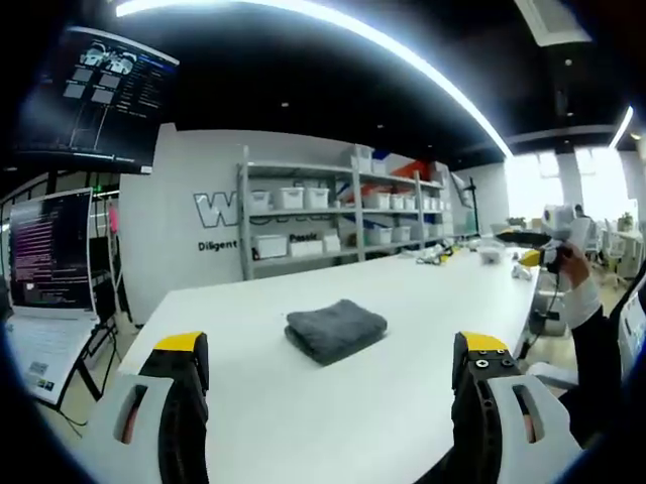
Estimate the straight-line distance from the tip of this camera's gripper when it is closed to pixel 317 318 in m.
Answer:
0.391

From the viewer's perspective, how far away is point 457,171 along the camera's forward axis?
5775 mm

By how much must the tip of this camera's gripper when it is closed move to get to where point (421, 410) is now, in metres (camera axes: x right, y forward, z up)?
(0.136, 0.086, -0.190)

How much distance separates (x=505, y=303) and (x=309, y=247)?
272.1 centimetres

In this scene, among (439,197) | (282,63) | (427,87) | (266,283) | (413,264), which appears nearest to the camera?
(266,283)

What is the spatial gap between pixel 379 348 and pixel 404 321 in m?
0.156

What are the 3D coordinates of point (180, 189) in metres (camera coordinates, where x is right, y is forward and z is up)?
(-2.029, 2.379, 0.727)

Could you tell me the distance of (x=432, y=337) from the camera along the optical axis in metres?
0.422

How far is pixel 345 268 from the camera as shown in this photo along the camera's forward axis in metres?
1.416

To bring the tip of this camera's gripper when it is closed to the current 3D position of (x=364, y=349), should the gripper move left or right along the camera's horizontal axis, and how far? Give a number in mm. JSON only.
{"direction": "right", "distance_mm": 85}

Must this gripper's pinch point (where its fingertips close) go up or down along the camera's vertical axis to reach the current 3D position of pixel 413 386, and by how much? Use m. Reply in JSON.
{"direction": "down", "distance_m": 0.188}

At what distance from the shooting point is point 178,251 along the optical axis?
238.1cm

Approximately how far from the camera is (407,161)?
5056 millimetres

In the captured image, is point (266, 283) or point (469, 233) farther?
point (469, 233)

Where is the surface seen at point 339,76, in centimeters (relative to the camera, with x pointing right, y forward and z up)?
(17.3, 233.9, 232.6)

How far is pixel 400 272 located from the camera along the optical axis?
3.758ft

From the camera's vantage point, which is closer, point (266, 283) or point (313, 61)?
point (266, 283)

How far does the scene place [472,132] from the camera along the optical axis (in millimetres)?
3652

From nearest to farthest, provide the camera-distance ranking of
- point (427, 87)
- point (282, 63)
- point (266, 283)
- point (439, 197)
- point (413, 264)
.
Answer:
1. point (266, 283)
2. point (413, 264)
3. point (282, 63)
4. point (427, 87)
5. point (439, 197)

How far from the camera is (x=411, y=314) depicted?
578 mm

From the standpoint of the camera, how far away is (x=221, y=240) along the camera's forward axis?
9.065ft

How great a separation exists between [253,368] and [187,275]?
276.2cm

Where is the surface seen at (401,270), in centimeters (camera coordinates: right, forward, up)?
(43.0, 118.6, -16.9)

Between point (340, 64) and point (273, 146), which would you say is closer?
point (340, 64)

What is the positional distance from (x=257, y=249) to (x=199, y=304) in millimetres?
2034

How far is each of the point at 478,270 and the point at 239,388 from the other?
115.8 cm

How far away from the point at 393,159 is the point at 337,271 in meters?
4.322
